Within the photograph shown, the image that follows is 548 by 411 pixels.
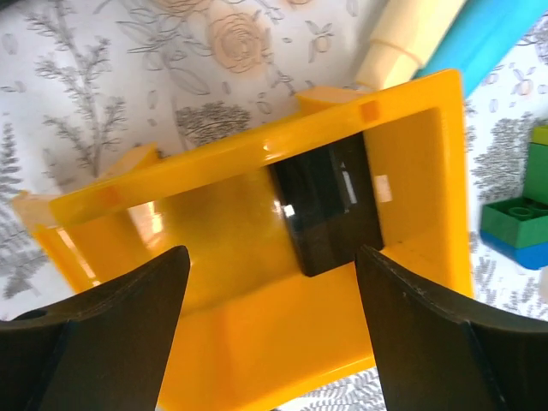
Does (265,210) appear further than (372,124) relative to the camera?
Yes

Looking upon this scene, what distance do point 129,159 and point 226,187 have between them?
5.5 centimetres

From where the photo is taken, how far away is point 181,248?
0.141 metres

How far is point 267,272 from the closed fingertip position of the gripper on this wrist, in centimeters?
6.8

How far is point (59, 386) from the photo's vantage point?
0.063m

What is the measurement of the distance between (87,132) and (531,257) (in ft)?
0.896

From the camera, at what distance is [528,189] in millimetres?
229

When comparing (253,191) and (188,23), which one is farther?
(253,191)

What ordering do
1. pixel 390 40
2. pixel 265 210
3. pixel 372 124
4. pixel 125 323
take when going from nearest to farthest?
pixel 125 323 → pixel 372 124 → pixel 390 40 → pixel 265 210

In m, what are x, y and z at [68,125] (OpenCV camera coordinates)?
(-0.102, -0.041, 0.164)

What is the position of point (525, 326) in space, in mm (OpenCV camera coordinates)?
(48, 23, 64)

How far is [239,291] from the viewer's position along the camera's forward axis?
215 mm

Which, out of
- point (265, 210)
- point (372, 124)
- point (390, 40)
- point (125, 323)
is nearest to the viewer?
point (125, 323)

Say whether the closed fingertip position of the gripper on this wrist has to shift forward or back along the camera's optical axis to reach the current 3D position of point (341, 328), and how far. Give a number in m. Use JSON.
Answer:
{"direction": "forward", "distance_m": 0.020}

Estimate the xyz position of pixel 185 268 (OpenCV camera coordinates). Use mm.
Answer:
(-39, 26, 146)

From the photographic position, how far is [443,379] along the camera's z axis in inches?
2.90

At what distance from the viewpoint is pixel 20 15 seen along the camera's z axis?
0.475 ft

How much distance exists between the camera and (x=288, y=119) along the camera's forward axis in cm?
18.3

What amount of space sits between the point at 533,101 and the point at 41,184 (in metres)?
0.293

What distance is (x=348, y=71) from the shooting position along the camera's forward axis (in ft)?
0.595

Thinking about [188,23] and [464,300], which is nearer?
[464,300]

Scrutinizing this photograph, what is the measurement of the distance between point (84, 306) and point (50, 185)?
0.120 meters

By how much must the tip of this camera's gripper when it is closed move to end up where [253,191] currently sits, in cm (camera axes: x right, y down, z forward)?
(-1.1, -3.0, 4.5)

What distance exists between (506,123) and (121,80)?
229 mm

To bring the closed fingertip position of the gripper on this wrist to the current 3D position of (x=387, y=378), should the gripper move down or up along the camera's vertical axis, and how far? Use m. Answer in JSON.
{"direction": "down", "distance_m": 0.036}

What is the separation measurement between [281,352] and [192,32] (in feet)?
0.532

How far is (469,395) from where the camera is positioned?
6.5cm
